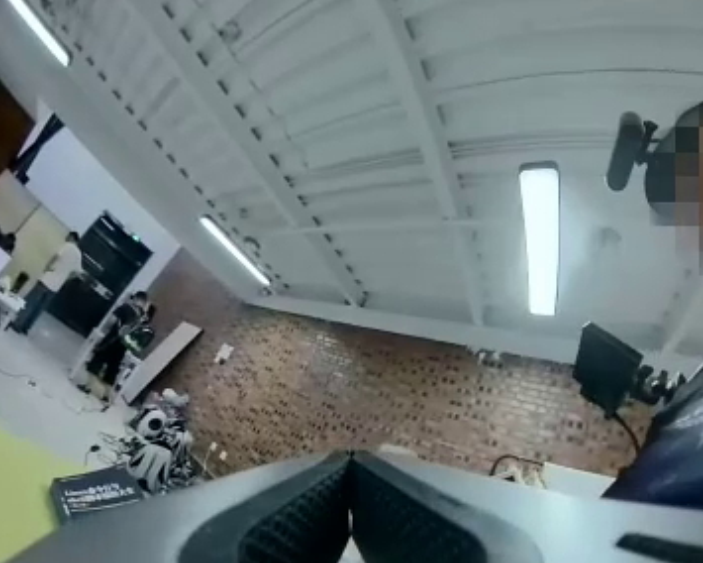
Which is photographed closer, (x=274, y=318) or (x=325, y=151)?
(x=325, y=151)

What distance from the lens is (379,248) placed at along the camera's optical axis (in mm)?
6626

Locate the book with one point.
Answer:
(100,492)

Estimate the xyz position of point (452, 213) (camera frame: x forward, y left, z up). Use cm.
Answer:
(462.5, -160.6, 110.3)

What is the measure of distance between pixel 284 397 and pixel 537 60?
807.4 centimetres

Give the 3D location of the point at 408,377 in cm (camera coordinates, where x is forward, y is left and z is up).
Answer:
(643.4, -129.8, -215.2)

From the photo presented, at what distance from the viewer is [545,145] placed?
345.3 centimetres

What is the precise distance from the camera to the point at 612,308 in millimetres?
4697

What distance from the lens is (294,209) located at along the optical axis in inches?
253.30

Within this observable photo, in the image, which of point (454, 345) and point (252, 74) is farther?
point (454, 345)

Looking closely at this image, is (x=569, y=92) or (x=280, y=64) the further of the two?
(x=280, y=64)

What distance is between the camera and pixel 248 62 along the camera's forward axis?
419.2cm

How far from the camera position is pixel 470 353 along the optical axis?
6251mm

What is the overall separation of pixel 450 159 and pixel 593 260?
2.960m

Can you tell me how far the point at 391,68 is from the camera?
322.6cm

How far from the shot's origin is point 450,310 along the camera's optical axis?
7169 millimetres

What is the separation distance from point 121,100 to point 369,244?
741.5 cm

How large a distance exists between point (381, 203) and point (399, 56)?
9.112ft
